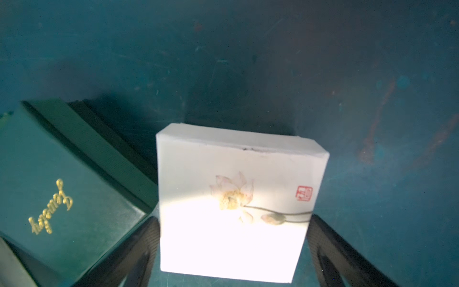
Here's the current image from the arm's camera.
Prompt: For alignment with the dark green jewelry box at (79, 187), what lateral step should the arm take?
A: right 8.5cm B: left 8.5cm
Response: B

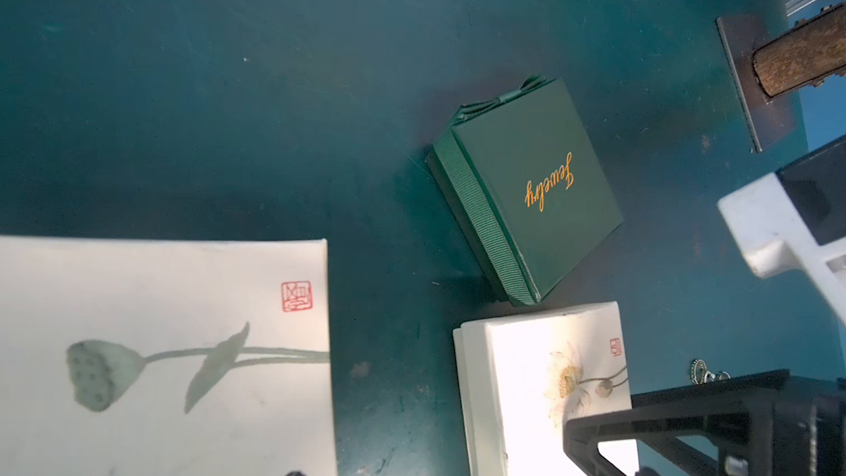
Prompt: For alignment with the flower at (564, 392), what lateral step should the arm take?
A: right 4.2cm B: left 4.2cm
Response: A

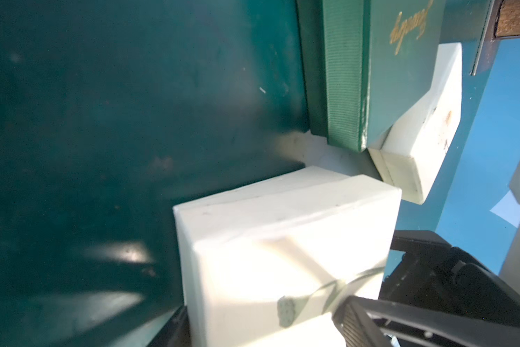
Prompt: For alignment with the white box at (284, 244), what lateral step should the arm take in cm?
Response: right 0.5cm

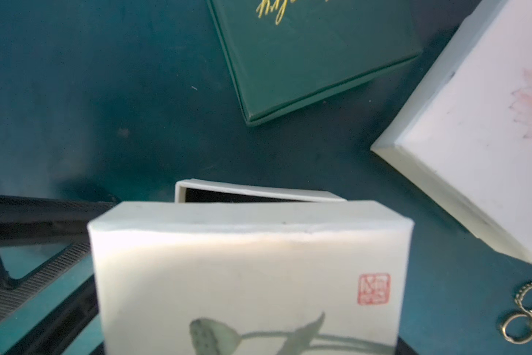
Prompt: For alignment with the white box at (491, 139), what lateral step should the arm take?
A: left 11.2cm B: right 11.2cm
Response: B

